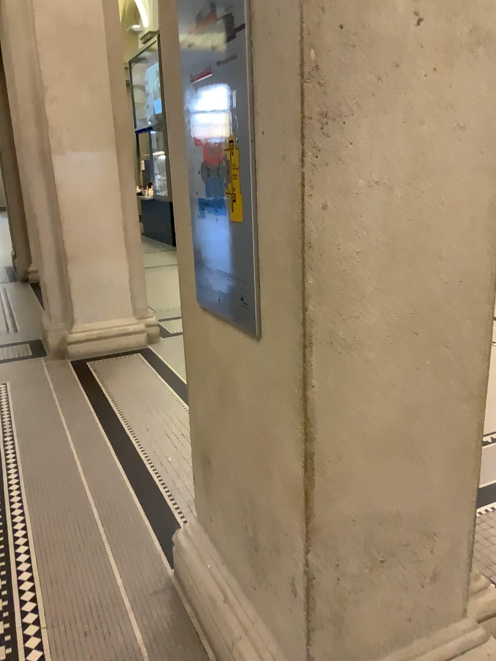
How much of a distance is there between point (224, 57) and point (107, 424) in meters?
2.75

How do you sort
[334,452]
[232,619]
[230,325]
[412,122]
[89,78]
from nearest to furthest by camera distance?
[412,122] → [334,452] → [230,325] → [232,619] → [89,78]

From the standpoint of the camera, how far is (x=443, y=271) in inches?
50.8

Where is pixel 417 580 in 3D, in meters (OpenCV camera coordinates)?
(0.46, 0.68, 1.52)

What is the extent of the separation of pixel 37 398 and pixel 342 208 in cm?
346

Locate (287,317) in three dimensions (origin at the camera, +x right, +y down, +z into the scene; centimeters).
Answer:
(9, -3, 122)

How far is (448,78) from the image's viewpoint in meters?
1.16

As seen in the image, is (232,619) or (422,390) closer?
(422,390)

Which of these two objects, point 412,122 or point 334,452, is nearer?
point 412,122

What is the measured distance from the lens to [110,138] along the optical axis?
192 inches

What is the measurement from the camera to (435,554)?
1.53 meters

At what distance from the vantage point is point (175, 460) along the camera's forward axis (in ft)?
10.2

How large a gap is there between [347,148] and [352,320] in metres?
0.36

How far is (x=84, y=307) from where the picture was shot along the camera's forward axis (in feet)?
16.4

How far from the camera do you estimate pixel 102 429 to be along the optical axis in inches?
138

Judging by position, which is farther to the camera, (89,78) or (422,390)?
(89,78)

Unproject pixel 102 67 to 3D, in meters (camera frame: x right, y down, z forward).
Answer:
(-1.22, -2.20, 4.63)

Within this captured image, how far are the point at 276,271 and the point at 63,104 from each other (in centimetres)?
397

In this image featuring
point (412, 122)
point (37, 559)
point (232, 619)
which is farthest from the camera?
point (37, 559)

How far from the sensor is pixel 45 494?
2.85m

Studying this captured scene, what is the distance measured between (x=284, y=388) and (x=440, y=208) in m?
0.54

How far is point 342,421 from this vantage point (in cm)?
127

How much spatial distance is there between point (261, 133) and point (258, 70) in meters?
0.12
